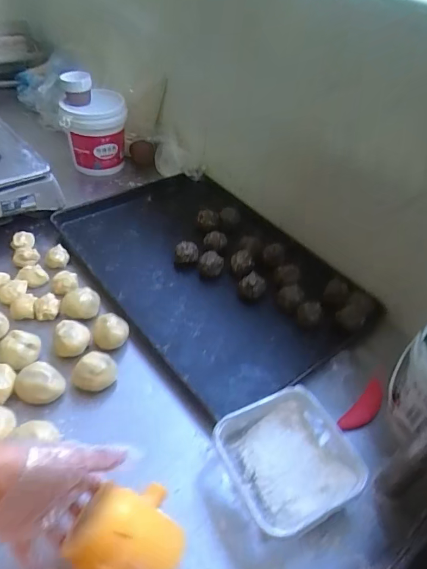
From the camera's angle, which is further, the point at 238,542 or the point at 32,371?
the point at 32,371

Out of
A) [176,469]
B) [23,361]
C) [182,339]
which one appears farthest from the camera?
[182,339]

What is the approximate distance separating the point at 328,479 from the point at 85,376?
359 millimetres

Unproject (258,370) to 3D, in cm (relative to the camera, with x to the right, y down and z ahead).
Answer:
(7.3, 13.7, 66.0)

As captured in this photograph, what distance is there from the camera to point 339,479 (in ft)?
1.71

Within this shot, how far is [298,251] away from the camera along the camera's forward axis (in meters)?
0.80

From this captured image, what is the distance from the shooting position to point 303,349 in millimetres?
701

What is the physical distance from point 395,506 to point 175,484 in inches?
11.40

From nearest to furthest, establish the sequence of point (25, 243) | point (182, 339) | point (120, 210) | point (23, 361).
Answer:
point (23, 361), point (182, 339), point (25, 243), point (120, 210)

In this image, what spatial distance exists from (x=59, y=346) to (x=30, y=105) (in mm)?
933

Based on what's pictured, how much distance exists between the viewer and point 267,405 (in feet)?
1.86

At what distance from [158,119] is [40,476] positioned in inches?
34.52

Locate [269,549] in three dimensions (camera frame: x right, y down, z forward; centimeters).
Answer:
(6.7, 31.3, 48.8)

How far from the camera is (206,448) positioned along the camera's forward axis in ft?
1.89

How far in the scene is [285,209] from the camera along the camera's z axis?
106.5 cm

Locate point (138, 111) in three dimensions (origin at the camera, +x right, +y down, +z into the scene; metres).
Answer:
(-0.184, -0.426, 1.015)

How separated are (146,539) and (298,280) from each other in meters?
0.51

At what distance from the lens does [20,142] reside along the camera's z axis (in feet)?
2.95

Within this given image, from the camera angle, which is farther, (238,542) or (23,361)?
(23,361)

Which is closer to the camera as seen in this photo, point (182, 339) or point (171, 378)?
point (171, 378)

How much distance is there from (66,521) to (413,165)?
92.6cm

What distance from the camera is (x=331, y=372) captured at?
67.7 centimetres

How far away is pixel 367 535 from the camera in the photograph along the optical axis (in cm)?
50.9
